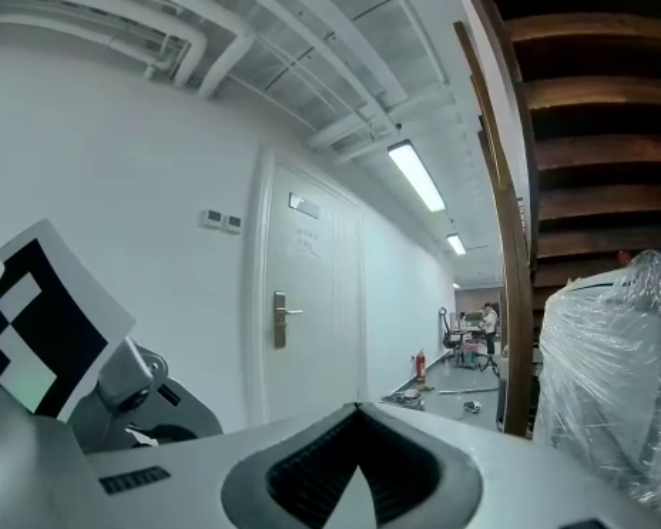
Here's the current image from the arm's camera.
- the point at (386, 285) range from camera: 7.7 feet
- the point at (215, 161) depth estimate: 3.8 feet
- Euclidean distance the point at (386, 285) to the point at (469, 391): 5.9 feet
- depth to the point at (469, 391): 7.0 feet
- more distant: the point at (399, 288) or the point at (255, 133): The point at (399, 288)
